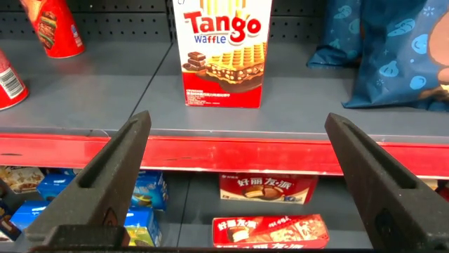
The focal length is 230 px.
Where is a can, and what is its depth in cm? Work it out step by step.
Location: (50, 17)
Edges: (36, 33), (72, 16)
Apparent span = sqrt((72 - 36)**2 + (33 - 16)**2) = 40 px
Actual span ~ 7.0 cm
Distance = focal length * actual span / apparent span = 230 * 7.0 / 40 = 40.2 cm
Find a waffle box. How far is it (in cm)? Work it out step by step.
Location: (222, 25)
Edges: (179, 54), (265, 54)
Apparent span = 265 - 179 = 86 px
Actual span ~ 10.5 cm
Distance = focal length * actual span / apparent span = 230 * 10.5 / 86 = 28.1 cm
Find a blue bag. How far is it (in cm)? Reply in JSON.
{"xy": [339, 48], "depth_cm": 39.1}
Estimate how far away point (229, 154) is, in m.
0.276
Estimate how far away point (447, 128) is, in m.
0.275
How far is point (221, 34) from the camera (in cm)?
26.2
